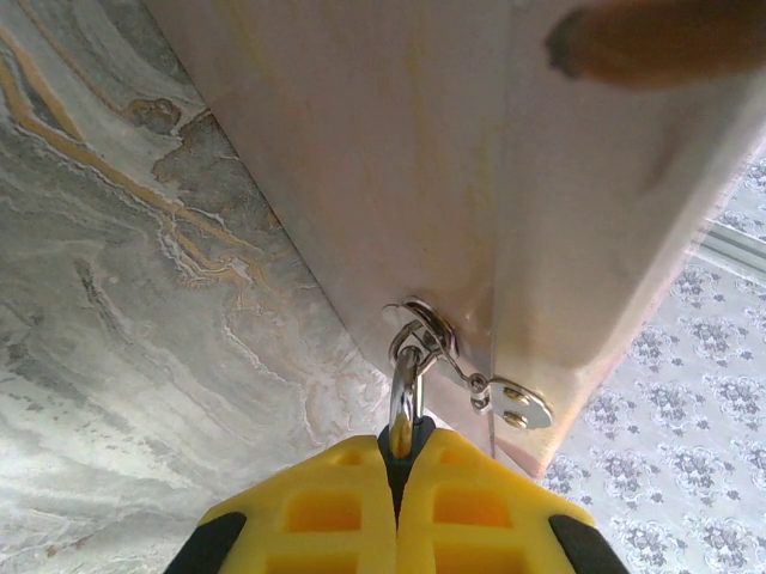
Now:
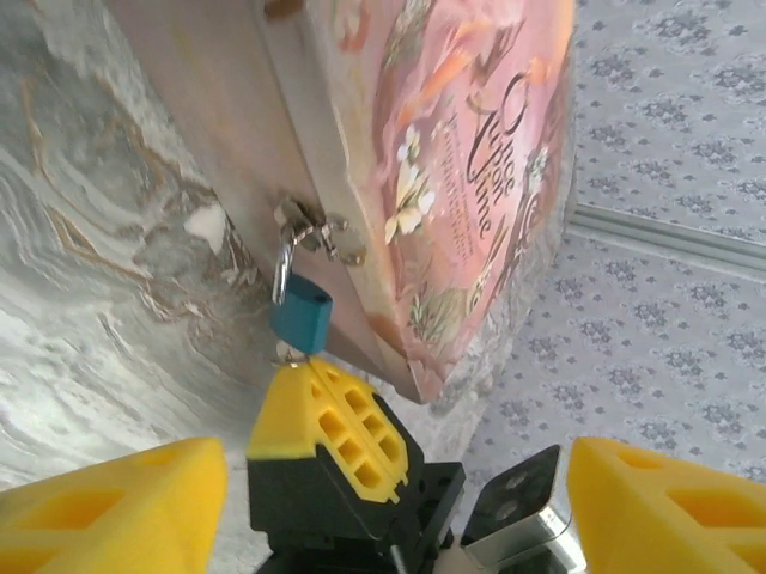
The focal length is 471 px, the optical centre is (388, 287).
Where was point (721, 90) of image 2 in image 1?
out of view
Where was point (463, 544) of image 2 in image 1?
out of view
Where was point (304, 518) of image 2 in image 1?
out of view
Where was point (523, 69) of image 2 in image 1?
out of view
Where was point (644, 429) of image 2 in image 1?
[679, 460]
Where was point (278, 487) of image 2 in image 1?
out of view
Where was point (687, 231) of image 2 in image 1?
out of view
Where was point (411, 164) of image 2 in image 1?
out of view
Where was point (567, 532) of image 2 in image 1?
out of view
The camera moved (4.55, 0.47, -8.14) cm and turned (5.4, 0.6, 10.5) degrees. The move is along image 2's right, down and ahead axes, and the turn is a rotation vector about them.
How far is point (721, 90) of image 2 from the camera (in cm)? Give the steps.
Match in image 1: out of view, so can't triangulate
Depth ≈ 51.2 cm
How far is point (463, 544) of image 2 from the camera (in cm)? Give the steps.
Match in image 1: out of view, so can't triangulate
Depth ≈ 16.8 cm
